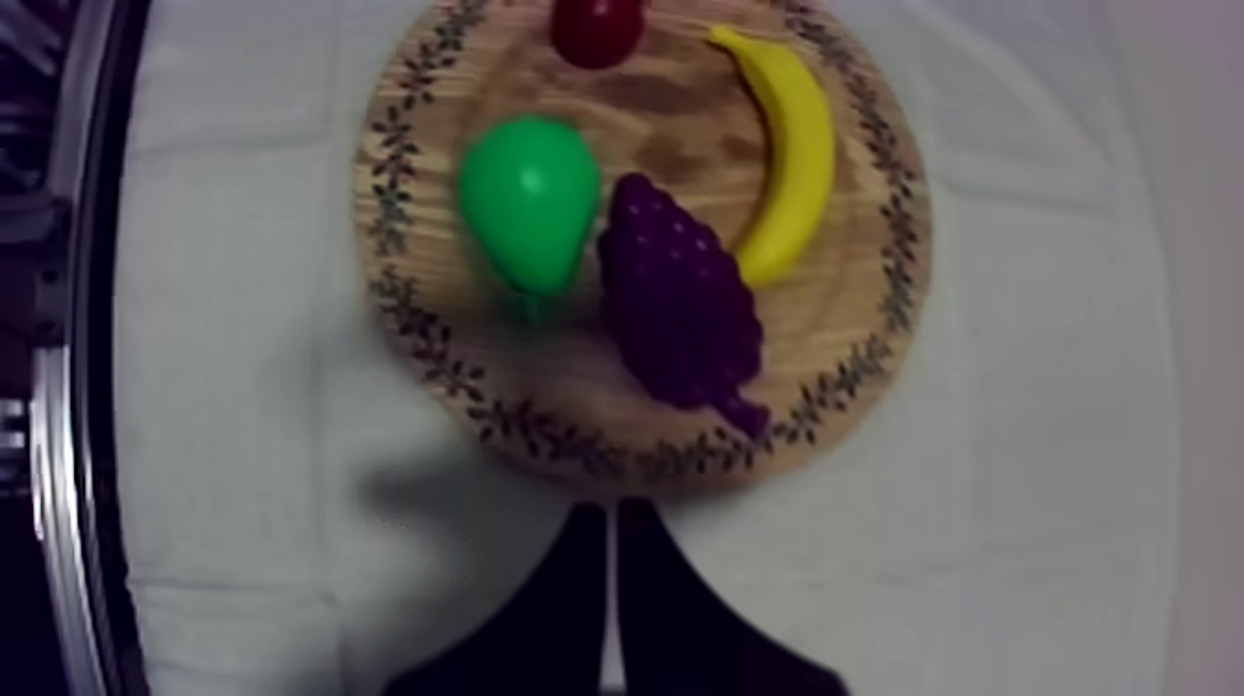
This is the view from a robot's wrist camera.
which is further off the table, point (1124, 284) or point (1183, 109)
Point (1183, 109)
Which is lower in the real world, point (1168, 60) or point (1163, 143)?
Point (1163, 143)
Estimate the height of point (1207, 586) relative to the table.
28 mm
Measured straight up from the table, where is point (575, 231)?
44 mm
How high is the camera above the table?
336 mm
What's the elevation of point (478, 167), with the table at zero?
42 mm
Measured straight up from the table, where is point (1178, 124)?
35 mm
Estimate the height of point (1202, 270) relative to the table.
32 mm
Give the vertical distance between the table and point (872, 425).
0 mm
